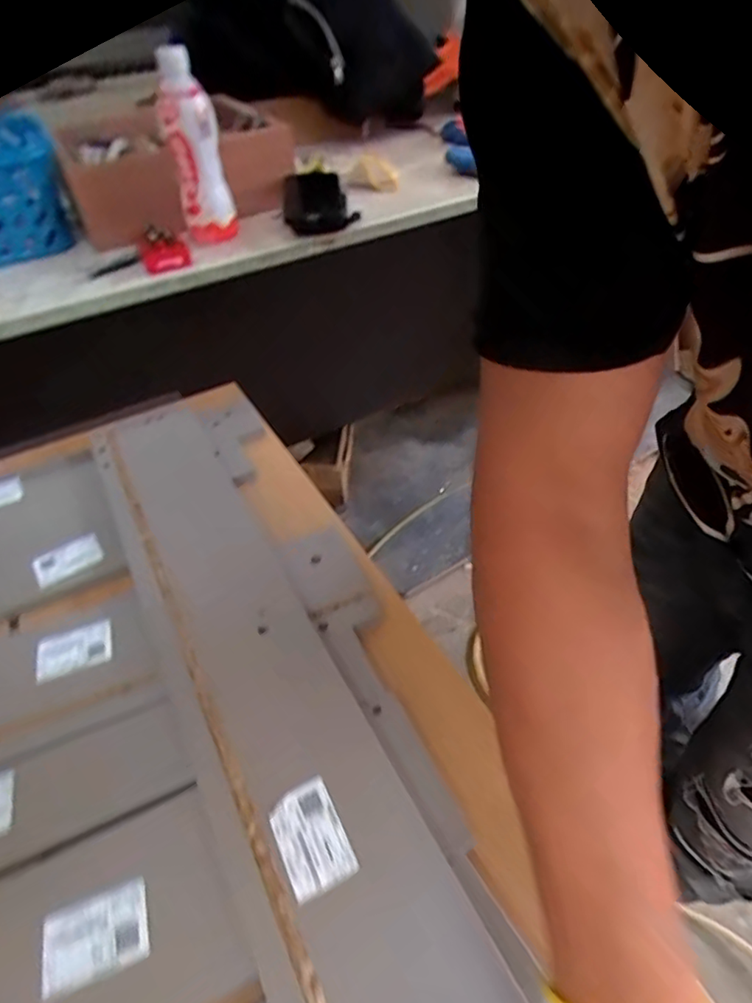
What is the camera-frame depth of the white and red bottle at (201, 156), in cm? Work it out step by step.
Edge pixels: (166, 44), (218, 243)
Actual size across the view ≈ 26.7 cm
Apparent size = sqrt((218 - 166)^2 + (243 - 44)^2) = 206 px
Focal length ≈ 590 px
Distance = focal length * actual size / apparent size = 590 * 26.7 / 206 = 76.5 cm
